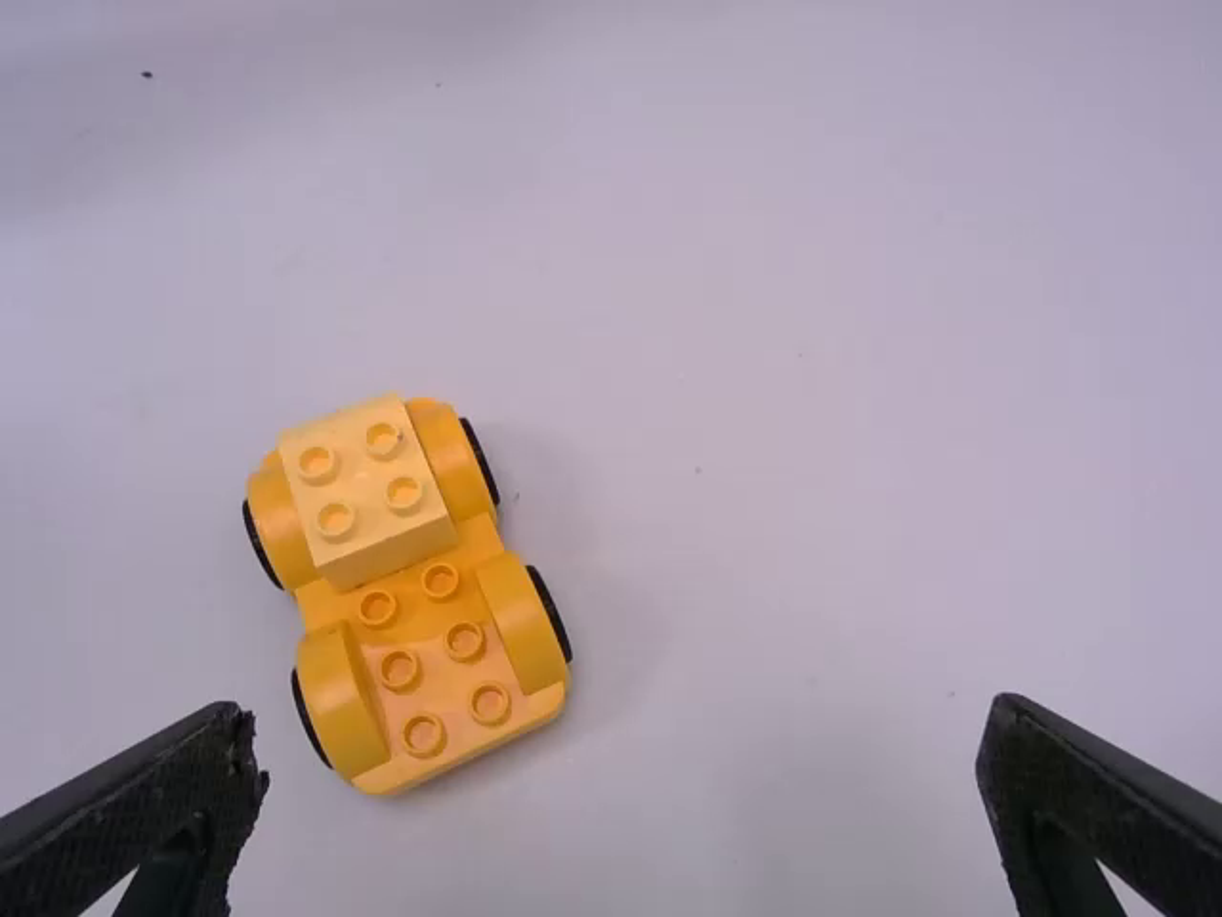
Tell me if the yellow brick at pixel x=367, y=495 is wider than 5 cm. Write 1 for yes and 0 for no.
0
